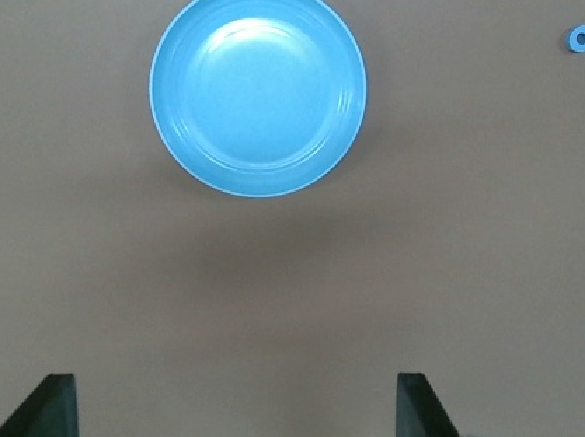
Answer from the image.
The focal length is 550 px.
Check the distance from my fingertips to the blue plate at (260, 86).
376 millimeters

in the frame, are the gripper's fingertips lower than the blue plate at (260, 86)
yes

